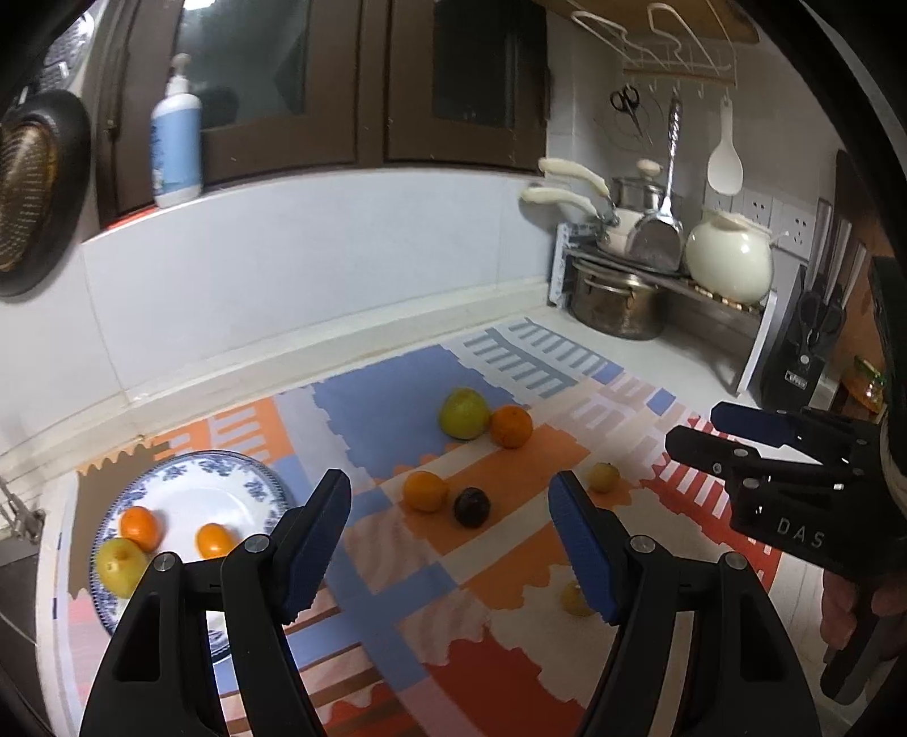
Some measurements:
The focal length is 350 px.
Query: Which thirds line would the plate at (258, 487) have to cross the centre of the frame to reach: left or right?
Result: right
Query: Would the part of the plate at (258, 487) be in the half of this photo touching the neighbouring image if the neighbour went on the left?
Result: yes
